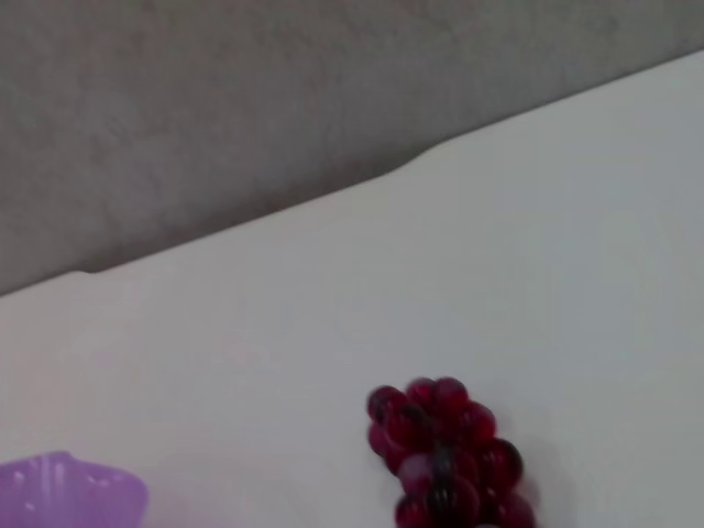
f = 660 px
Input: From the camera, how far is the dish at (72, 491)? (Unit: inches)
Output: 12.7 in
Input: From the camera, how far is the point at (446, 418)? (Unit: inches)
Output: 11.1 in
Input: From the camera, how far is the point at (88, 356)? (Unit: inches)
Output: 20.4 in
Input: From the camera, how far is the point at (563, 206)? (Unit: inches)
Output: 16.2 in
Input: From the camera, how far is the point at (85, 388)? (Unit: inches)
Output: 18.9 in
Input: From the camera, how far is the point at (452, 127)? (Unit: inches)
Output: 21.7 in
